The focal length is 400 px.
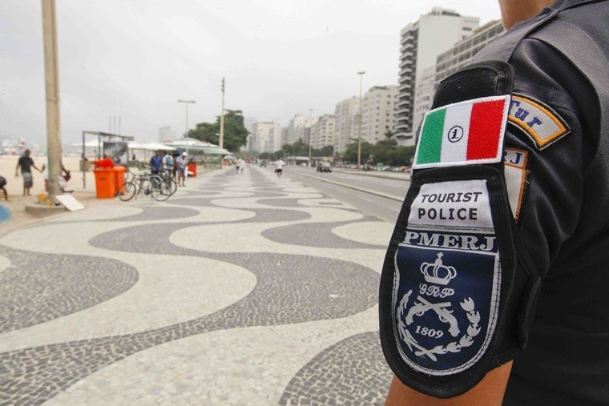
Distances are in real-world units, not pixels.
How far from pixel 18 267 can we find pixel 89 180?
1796 cm

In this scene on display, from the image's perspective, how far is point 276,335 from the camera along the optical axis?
290cm

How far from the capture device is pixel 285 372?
2.42 meters

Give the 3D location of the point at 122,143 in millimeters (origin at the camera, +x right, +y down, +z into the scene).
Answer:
(-7680, -2498, 16875)

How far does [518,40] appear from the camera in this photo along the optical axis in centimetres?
58

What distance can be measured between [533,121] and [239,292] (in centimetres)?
356

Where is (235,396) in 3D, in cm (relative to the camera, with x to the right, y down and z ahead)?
(-37, 104, 215)

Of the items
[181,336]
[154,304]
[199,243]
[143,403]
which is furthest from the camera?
[199,243]

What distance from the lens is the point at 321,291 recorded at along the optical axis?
393 cm

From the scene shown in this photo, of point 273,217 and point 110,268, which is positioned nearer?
point 110,268

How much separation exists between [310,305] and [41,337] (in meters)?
2.03

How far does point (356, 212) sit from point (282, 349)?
810 cm

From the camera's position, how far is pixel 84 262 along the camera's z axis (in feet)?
15.7

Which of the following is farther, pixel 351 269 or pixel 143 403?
pixel 351 269

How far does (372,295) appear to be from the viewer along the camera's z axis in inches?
153

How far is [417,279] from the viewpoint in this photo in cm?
55

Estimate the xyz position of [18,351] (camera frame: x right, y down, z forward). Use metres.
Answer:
(-1.84, 0.95, 2.57)

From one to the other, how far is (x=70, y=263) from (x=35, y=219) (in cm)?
449

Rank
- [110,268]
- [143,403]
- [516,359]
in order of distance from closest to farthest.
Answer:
[516,359] → [143,403] → [110,268]

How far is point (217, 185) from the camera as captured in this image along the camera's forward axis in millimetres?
20359

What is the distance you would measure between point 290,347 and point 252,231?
15.1 ft

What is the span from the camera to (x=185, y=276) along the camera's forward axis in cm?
430
